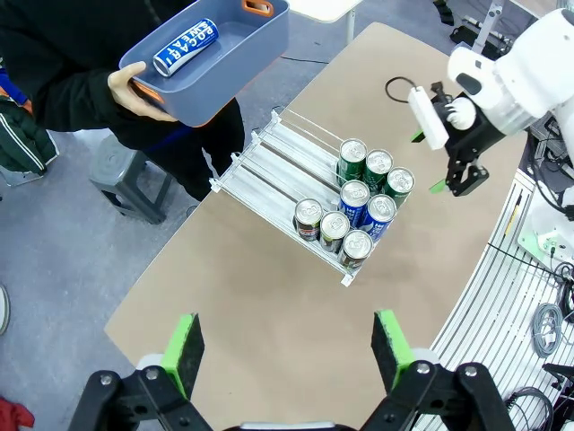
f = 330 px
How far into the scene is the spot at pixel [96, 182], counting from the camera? Around 1.353 meters
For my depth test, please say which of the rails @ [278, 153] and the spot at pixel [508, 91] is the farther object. The rails @ [278, 153]
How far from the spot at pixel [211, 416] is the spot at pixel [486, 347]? Around 0.692 meters
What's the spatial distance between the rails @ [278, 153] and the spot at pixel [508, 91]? Around 0.546 meters
